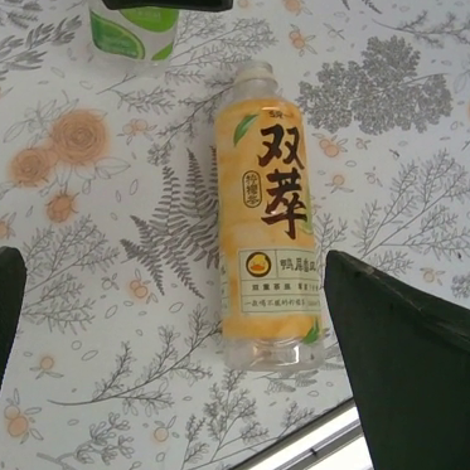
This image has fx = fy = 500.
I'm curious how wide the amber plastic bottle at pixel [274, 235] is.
I'd say 6.0 centimetres.
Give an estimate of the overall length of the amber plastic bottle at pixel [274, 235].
21.1 centimetres end to end.
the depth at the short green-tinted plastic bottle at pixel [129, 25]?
Around 32.7 centimetres.
